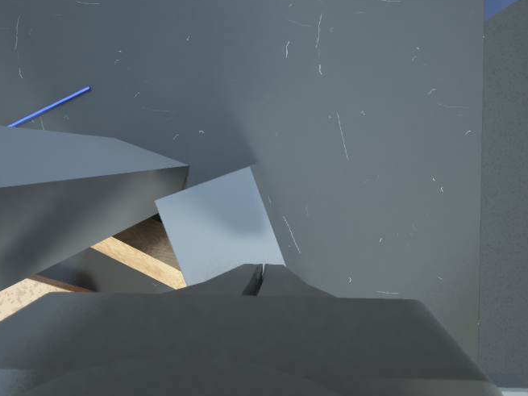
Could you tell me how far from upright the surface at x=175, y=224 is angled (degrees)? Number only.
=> 90
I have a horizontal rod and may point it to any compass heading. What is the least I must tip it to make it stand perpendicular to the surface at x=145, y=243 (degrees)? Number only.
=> 0
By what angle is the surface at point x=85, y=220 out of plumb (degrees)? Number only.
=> 0
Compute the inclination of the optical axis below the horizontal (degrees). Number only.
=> 83
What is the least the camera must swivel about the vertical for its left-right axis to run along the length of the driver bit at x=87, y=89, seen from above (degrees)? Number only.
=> 26
